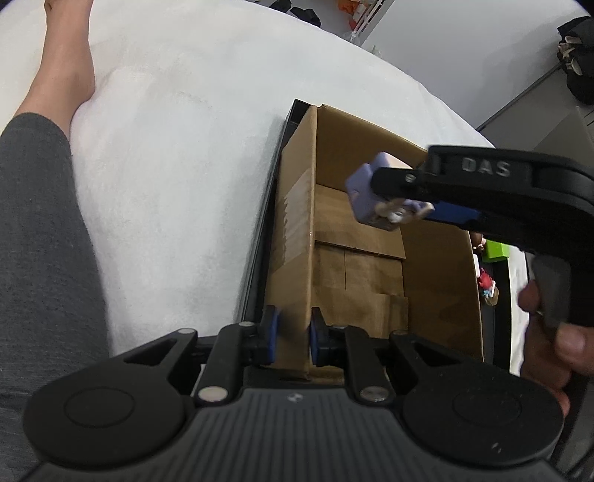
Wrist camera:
What's the distance from my viewpoint to the figurine @ x=366, y=193? 6.2 inches
I'd like the distance from the camera to pixel x=339, y=15. 62.6 inches
How far away from the viewer does pixel x=477, y=349 sit? 7.0 inches
Tell me the distance between the figurine @ x=366, y=193 and pixel x=475, y=114. 71.0 inches
Estimate depth: pixel x=206, y=245. 9.6 inches
Tell me how far into the scene pixel x=475, y=114 sits, measured from the camera. 52.2 inches
